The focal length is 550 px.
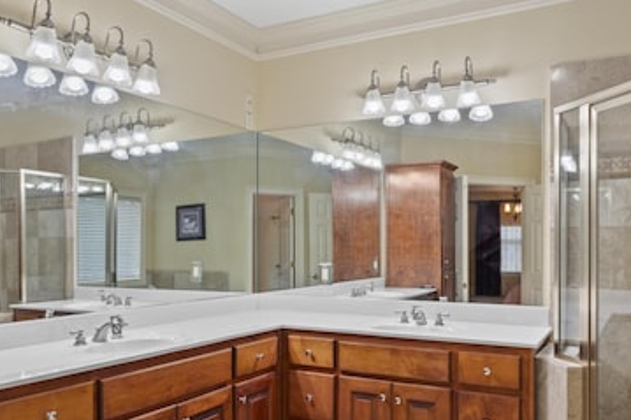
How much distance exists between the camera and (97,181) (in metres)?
2.60

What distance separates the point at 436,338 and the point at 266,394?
899 millimetres

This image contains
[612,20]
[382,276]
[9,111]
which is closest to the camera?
[9,111]

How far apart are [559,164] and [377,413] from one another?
1.45 meters

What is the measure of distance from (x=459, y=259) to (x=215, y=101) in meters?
1.69

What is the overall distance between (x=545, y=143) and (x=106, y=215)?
218 cm

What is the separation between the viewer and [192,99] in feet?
10.5

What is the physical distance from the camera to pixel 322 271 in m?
3.37

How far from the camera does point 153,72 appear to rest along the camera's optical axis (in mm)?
2840

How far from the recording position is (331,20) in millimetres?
3341

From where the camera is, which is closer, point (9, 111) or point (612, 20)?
point (9, 111)

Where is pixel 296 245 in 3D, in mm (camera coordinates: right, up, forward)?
(-118, -227, 3458)

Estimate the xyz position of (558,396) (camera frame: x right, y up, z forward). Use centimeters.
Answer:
(100, -77, 220)

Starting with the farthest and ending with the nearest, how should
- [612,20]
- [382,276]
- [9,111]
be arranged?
[382,276]
[612,20]
[9,111]

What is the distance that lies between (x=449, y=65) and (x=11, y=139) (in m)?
2.17

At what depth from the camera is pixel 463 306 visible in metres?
2.93

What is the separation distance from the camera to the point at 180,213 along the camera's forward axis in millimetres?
3043

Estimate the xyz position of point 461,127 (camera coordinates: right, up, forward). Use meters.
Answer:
(0.79, 0.44, 3.00)

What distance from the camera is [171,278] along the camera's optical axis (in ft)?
9.73

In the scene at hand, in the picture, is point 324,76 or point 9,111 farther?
point 324,76

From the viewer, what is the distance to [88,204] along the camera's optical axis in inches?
100

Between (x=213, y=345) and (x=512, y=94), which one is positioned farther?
(x=512, y=94)

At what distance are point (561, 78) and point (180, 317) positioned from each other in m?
2.31
